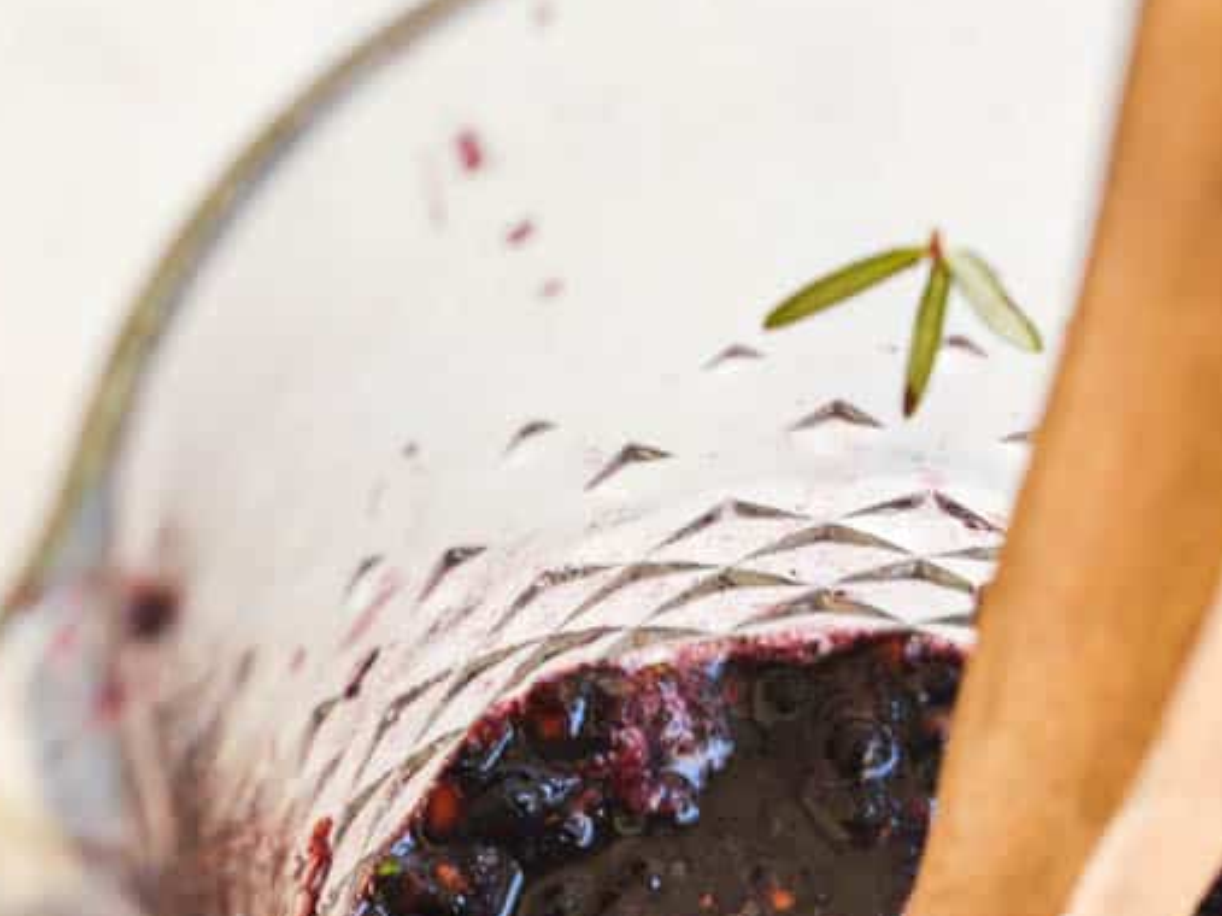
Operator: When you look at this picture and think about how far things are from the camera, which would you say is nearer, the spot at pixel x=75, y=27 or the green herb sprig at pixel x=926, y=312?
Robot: the green herb sprig at pixel x=926, y=312
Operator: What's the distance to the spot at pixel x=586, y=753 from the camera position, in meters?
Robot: 0.327 m
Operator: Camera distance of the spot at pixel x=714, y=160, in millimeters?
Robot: 302 mm
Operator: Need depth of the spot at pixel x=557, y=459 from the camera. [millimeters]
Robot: 322 mm
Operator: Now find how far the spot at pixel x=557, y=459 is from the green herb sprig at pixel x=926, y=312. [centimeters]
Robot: 2.8 cm
